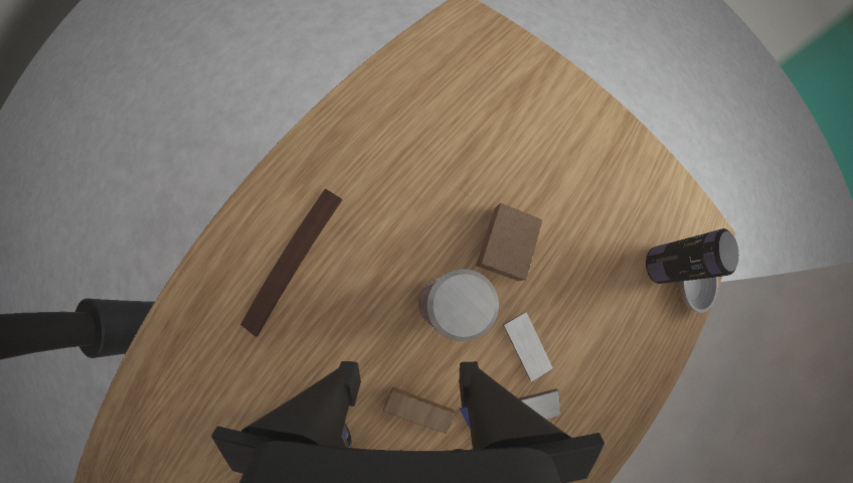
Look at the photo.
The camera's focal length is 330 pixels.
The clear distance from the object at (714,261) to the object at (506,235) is 17.7 cm.
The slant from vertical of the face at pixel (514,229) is 90 deg.
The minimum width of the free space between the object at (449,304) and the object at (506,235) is 3.0 cm.
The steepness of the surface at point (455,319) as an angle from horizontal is 0 deg.
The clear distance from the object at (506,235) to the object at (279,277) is 16.9 cm.
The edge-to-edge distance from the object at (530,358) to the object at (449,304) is 4.8 cm.
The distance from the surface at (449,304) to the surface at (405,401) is 16.3 cm.
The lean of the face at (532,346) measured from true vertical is 90 deg.
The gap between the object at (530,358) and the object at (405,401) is 9.4 cm.
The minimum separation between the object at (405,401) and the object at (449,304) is 8.1 cm.
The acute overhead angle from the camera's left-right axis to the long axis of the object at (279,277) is 59 deg.
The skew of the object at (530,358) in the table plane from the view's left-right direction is 63 deg.
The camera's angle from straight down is 11 deg.
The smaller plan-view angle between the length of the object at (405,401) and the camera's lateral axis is 23 deg.
